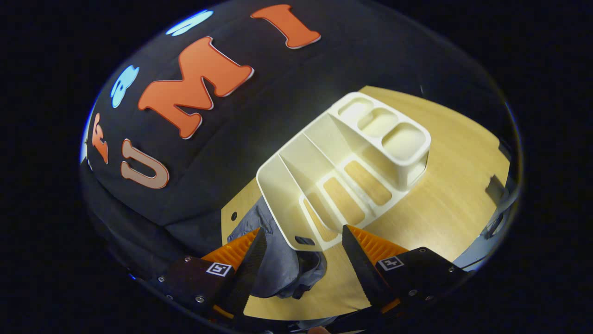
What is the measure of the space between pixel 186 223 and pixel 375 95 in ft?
3.989

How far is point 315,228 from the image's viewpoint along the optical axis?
1.286ft

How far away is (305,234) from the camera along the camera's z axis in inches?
13.83

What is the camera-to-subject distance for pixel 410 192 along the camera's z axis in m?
0.285

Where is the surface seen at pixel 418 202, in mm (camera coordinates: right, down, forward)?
(287, 85, 259)

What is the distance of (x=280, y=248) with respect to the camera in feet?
1.066

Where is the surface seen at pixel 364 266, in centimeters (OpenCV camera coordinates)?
(4.8, 7.8, 7.7)

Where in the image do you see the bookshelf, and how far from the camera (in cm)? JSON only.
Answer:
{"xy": [343, 171], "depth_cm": 44.5}

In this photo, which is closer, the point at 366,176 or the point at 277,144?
the point at 366,176

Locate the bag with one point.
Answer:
(282, 260)

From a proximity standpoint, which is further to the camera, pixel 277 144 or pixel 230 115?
pixel 277 144

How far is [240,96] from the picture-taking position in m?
0.352

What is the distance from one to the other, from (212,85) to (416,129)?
484mm

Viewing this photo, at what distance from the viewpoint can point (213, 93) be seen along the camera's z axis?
0.309 metres

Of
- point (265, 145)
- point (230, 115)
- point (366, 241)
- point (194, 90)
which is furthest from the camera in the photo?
point (265, 145)

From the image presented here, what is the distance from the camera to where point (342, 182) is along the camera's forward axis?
0.434 m

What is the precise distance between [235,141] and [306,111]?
27.0 centimetres

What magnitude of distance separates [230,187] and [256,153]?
20.9 cm

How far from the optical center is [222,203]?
24.93 inches
